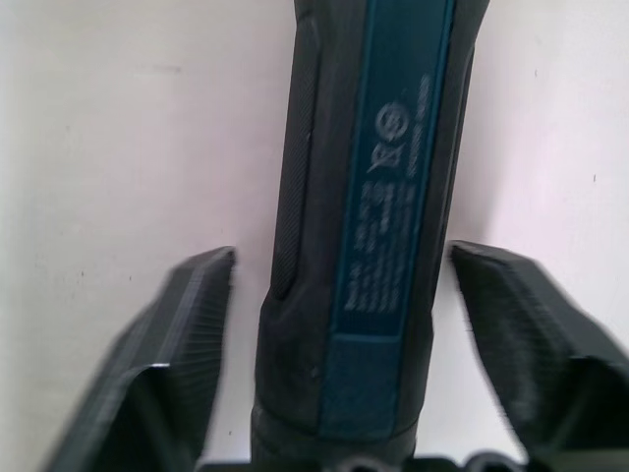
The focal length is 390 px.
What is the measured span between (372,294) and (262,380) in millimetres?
33

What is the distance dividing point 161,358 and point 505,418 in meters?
0.07

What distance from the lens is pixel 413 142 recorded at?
70 millimetres

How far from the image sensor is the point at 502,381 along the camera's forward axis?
76 millimetres

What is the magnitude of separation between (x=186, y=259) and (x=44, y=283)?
3.8cm

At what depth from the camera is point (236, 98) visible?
91mm

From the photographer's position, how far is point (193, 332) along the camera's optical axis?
67 millimetres

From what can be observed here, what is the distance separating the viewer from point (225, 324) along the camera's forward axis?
0.09 m

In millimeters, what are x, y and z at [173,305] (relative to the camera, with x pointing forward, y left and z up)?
(70, 26, -13)

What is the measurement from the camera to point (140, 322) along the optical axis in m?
0.07

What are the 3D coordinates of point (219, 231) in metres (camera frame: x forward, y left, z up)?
(0.098, 0.024, 0.000)

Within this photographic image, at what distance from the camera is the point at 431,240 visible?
2.93 inches

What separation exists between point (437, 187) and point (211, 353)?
5.4 cm

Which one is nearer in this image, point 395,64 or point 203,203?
point 395,64

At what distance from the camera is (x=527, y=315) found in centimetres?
6.7

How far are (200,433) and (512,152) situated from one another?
0.331ft

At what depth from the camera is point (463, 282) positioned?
0.09 metres

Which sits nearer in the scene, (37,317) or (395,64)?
(395,64)

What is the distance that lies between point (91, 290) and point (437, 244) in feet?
0.28

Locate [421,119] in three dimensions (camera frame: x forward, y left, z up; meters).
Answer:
(0.069, -0.019, 0.021)

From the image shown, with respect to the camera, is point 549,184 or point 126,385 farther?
point 549,184
